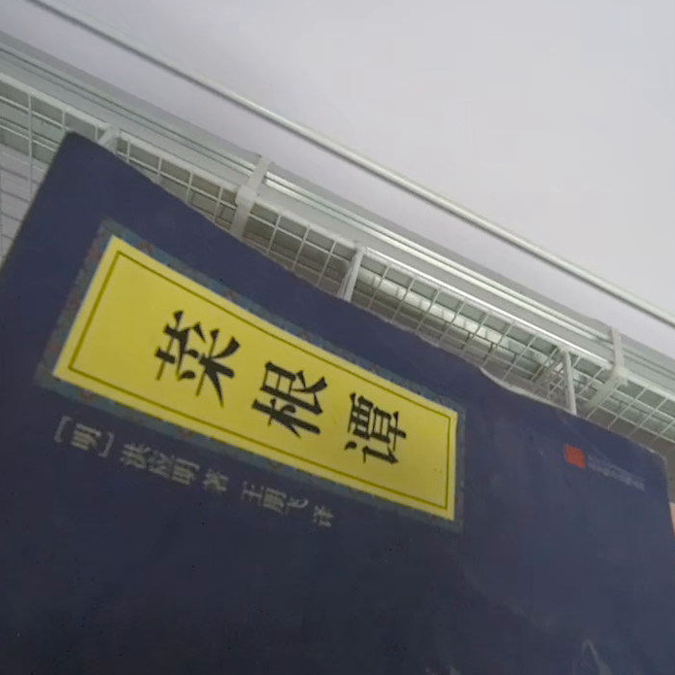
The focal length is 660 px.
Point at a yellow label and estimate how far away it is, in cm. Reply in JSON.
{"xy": [164, 346], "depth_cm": 13.9}
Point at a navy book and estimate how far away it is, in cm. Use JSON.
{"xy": [242, 552], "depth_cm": 12.9}
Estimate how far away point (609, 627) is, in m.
0.170
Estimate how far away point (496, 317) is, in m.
0.321
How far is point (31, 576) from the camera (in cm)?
10.9
